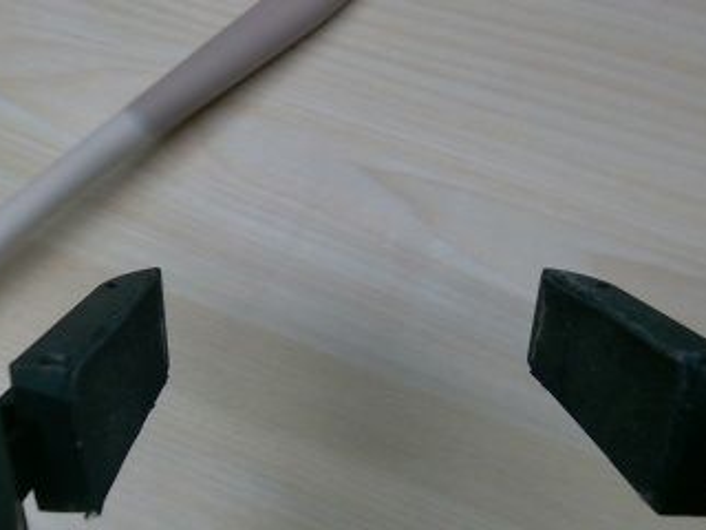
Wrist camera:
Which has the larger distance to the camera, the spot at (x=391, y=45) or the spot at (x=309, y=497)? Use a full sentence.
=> Seen from the camera, of the spot at (x=391, y=45) and the spot at (x=309, y=497) the further one is the spot at (x=391, y=45).
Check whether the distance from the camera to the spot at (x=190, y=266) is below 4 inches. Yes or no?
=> No
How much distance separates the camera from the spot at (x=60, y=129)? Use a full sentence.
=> Relative to the camera, the spot at (x=60, y=129) sits at a depth of 7 inches.
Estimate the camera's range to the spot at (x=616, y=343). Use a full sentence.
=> The spot at (x=616, y=343) lies at roughly 3 inches from the camera.
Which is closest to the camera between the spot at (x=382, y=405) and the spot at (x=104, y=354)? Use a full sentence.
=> Of the spot at (x=382, y=405) and the spot at (x=104, y=354), the shallower in depth is the spot at (x=104, y=354).
